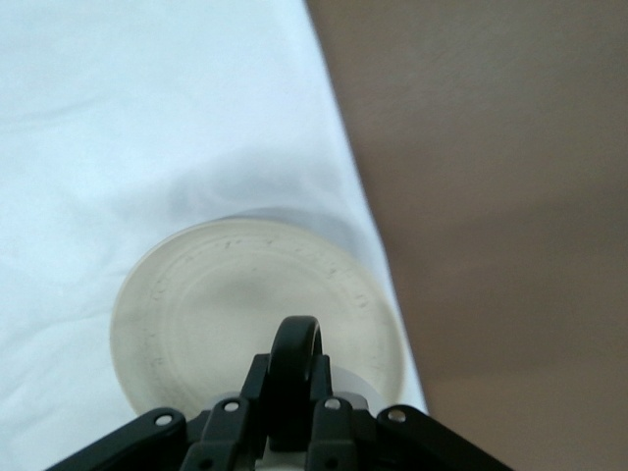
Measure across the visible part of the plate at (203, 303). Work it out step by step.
True span ≈ 21.9 cm
Edge pixels: (111, 324), (389, 306)
Span in pixels = √((389 − 111)² + (324 − 306)²) = 279 px
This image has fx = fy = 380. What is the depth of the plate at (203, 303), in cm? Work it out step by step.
Distance from the camera = focal length × true span ÷ span in pixels = 380 × 21.9 ÷ 279 = 29.8 cm
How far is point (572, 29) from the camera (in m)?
0.234
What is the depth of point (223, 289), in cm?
29.6
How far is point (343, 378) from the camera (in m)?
0.248
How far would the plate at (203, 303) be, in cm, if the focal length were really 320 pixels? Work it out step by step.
Distance from the camera = focal length × true span ÷ span in pixels = 320 × 21.9 ÷ 279 = 25.1 cm
